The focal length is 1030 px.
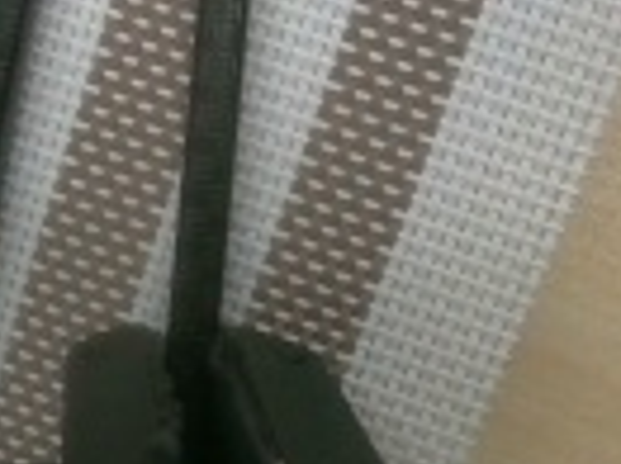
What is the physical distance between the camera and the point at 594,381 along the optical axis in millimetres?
129

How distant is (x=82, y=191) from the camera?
0.346 ft

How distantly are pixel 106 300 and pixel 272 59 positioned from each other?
0.029 m

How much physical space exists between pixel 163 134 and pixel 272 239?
1.5 centimetres

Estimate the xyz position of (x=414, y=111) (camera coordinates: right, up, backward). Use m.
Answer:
(0.009, 0.012, -0.107)

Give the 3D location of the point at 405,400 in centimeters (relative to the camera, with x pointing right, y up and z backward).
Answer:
(0.9, -1.7, -10.9)

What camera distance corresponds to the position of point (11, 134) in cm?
10.4

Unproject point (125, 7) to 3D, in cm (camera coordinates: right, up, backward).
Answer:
(-1.9, 2.3, -10.5)

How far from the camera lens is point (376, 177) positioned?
0.108 meters

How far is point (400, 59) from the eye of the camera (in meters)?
0.107

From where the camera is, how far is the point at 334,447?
0.076 meters

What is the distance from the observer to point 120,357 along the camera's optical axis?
0.298 feet

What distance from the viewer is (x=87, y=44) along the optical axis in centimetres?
10.5

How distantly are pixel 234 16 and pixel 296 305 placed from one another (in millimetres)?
29

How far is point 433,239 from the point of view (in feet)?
0.356
